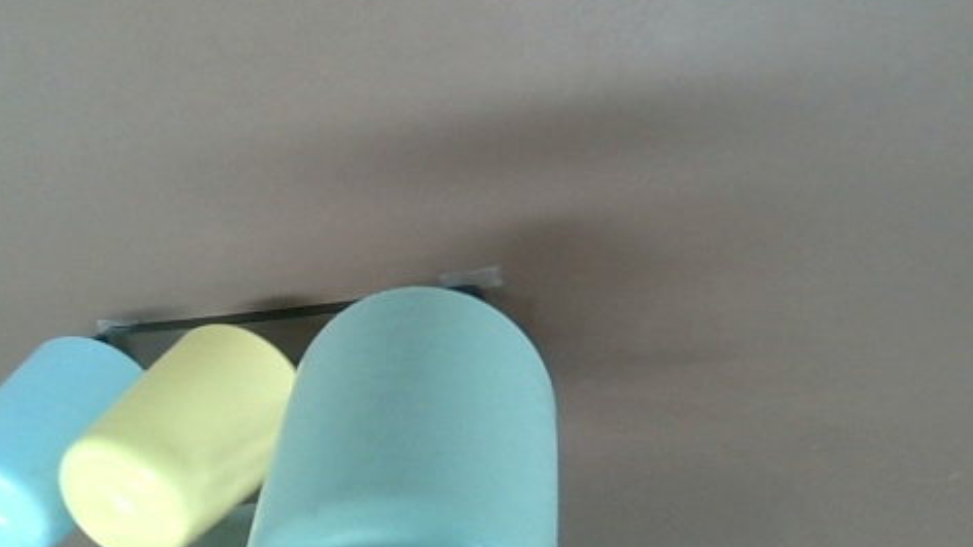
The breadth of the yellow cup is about 2.4 inches.
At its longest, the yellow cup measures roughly 4.0 inches.
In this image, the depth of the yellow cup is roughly 11.5 inches.
